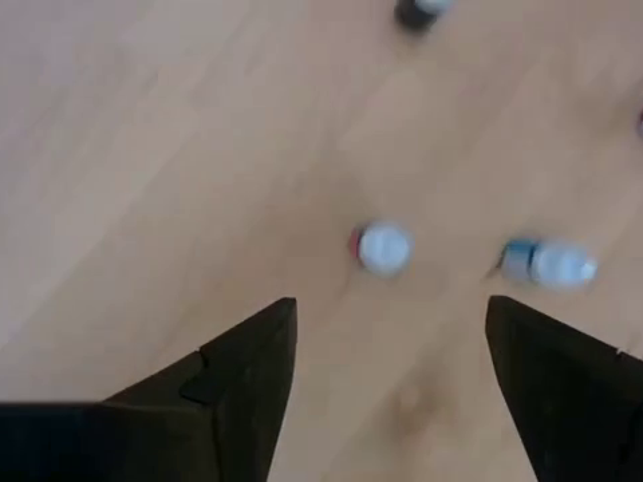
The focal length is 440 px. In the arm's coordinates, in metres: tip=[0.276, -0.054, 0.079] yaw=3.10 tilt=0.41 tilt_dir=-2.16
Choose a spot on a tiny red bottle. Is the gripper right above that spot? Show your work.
Tiny red bottle: at (382, 251)
Where the gripper would land: (335, 289)
Offset right in the picture ≈ 0.012 m
Offset up in the picture ≈ 0.018 m
Picture right, in the arm's axes = (cos(yaw), sin(yaw)) = (cos(3.10), sin(3.10)) = (-0.999, 0.042)
Picture up, in the arm's axes = (-sin(yaw), cos(yaw)) = (-0.042, -0.999)
Move = offset right × picture right + offset up × picture up = 0.012 × (-0.999, 0.042) + 0.018 × (-0.042, -0.999) = (-0.013, -0.017) m
Target = tip + move = (0.276, -0.054) + (-0.013, -0.017) = (0.263, -0.071) m
Distance to move = √((-0.013)² + (-0.017)²) = 0.021 m
Lined up (within 0.02 m)? 0.021 ≥ 0.02, so no
